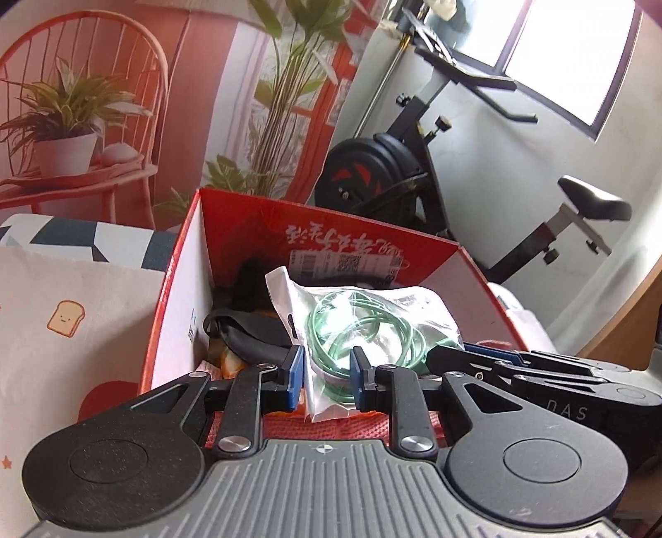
Need depth of the navy-and-white geometric fabric seen at [75, 240] from the camera. A rough figure will do. Tell me briefly.
About 32 cm from the camera.
distance from camera to the spindle-back chair seen at [157, 66]? A rough figure will do. Tell me briefly.
43 cm or so.
Looking at this photo, what's the depth of the pale wall seen at [538, 157]? A rough figure will do. Tell me briefly.
The camera is 87 cm from the pale wall seen at [538, 157].
How far away from the viewer does the black exercise bike seen at [414, 166] sit? A rough figure will do. Tell me briefly.
98 cm or so.
What's the z-distance of the tall leafy plant seen at [286, 104] from the camera? A rough figure will do. Tell me briefly.
It's roughly 69 cm from the lens.
distance from camera to point [551, 275]? A rough figure will do. Tell me briefly.
Point [551, 275] sits about 95 cm away.
dist the spindle-back chair seen at [157, 66] to the navy-and-white geometric fabric seen at [75, 240]? A rough figure will do. Tell me briefly.
Just about 38 cm.
